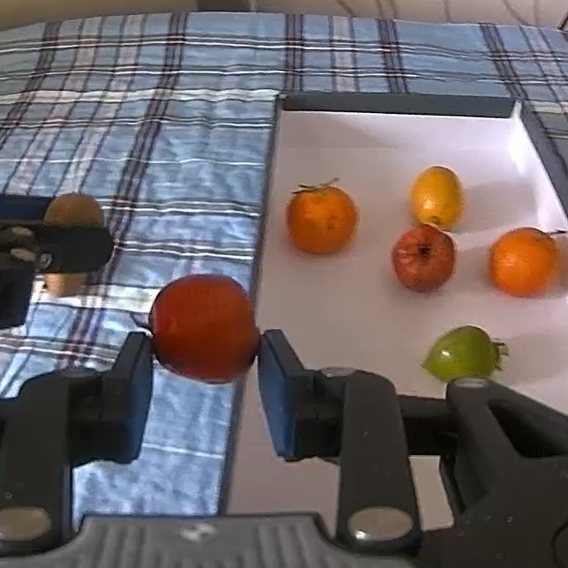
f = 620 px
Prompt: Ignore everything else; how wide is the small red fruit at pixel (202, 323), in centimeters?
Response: About 2.4 centimetres, judging by the image.

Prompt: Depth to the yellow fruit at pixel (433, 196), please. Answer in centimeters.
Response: It's about 32.6 centimetres away.

